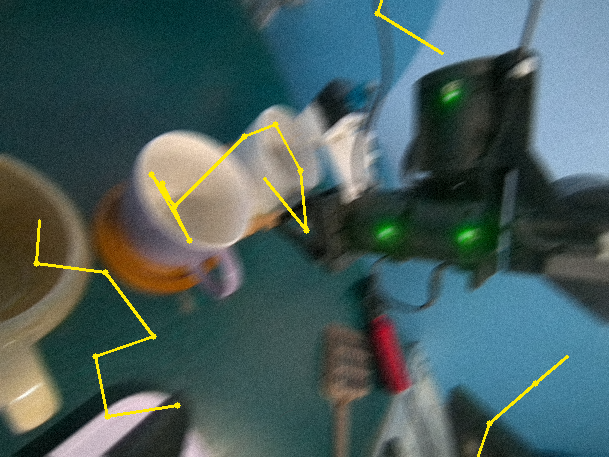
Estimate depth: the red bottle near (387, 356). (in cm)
40.8
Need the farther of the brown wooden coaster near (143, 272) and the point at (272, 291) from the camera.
point at (272, 291)
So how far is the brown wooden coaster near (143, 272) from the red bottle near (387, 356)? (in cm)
37.0
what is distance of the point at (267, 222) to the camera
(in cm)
35.0
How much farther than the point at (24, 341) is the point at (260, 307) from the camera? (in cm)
18.6
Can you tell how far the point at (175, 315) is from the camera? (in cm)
24.5
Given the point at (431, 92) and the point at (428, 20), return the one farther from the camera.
point at (428, 20)
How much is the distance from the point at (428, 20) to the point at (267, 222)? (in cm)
35.4
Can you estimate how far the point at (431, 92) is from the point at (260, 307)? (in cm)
26.0
